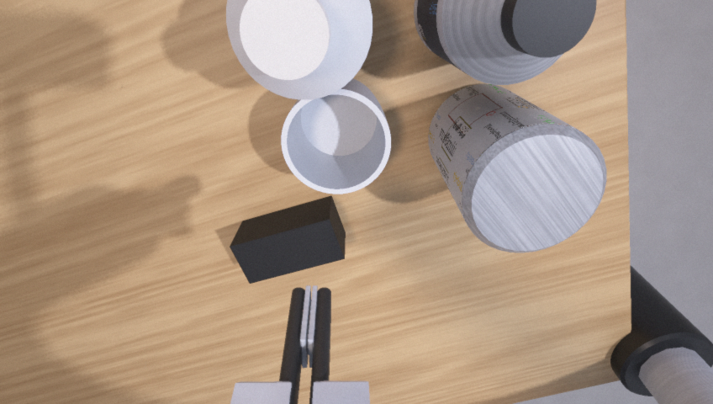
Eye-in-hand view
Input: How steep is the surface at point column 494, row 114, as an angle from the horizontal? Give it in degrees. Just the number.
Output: 90
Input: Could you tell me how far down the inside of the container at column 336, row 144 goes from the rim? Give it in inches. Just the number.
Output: 2.2
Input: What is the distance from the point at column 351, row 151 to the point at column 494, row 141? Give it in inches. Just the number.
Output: 5.1
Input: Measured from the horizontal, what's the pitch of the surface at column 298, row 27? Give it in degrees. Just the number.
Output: 0
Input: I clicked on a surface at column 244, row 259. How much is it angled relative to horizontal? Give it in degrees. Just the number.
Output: 0
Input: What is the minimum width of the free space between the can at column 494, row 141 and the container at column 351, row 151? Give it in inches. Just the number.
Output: 1.3
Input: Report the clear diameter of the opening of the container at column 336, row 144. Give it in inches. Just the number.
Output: 2.4
